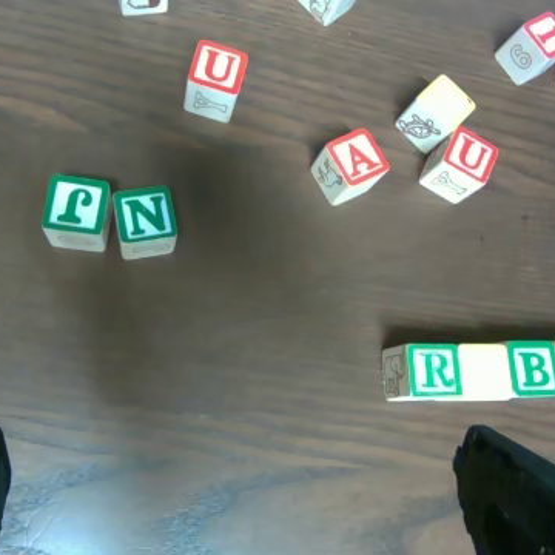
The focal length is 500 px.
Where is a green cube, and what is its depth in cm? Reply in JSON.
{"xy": [144, 205], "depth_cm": 25.9}
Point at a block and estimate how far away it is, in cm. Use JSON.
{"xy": [443, 107], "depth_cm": 30.4}
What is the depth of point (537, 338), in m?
0.311
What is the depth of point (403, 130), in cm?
33.0
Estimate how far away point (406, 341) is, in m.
0.297
